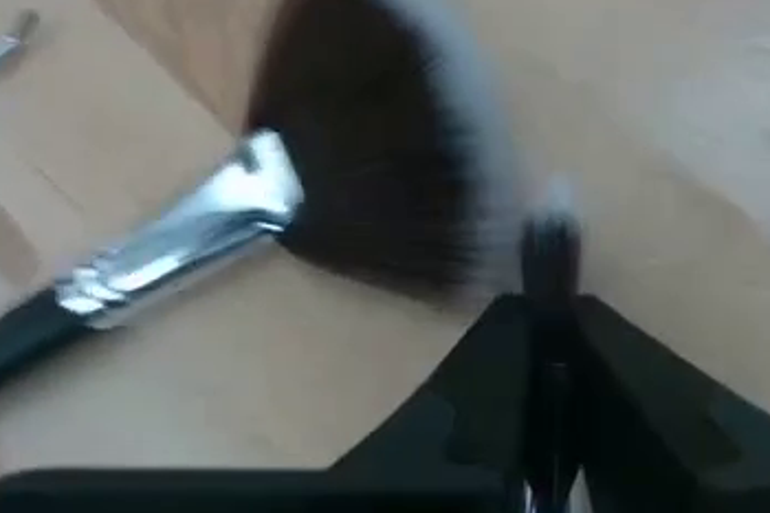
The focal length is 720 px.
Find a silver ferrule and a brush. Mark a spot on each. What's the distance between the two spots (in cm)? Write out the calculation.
Silver ferrule: at (240, 205), depth ≈ 11.1 cm
Brush: at (361, 179), depth ≈ 10.9 cm
Offset in the image plane ≈ 2.0 cm
Depth offset = 11.1 - 10.9 = 0.2 cm
Total distance = √(offset in the image plane² + depth offset²) = √(2.0² + 0.2²) = 2.0 cm
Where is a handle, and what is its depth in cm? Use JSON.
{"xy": [40, 326], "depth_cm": 11.3}
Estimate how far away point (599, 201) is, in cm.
10.0
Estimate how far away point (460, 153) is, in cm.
10.6
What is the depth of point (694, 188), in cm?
9.8
